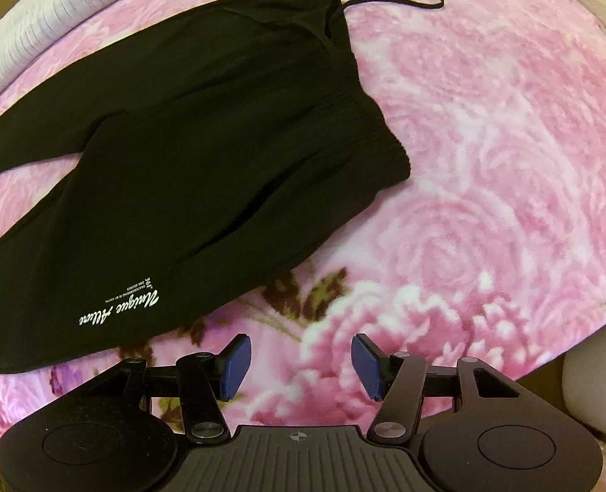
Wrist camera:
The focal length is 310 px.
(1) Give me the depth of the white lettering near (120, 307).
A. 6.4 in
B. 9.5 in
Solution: B. 9.5 in
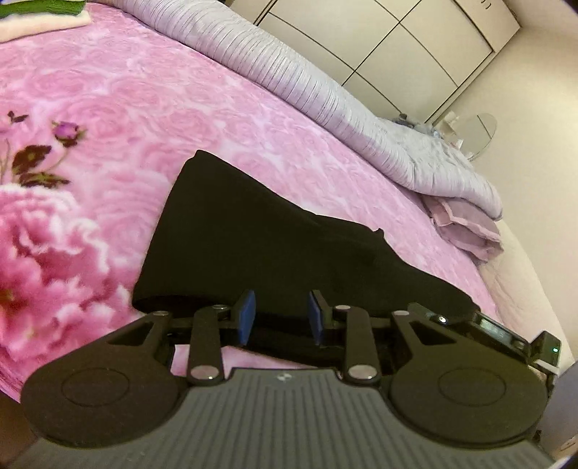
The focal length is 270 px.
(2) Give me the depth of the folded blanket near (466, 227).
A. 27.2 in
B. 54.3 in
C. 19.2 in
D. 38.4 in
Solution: D. 38.4 in
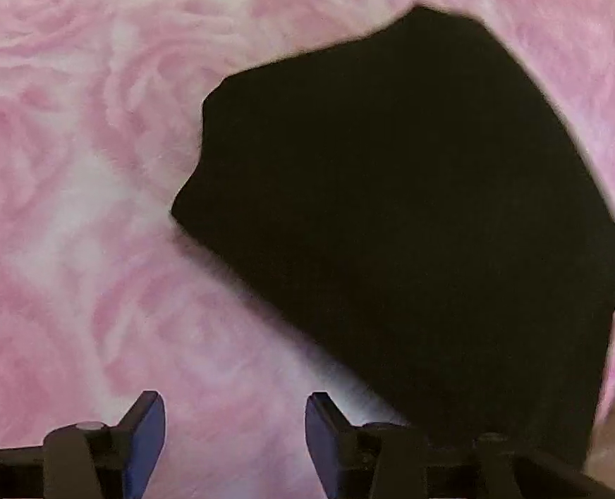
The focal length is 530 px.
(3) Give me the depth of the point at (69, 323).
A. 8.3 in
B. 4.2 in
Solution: A. 8.3 in
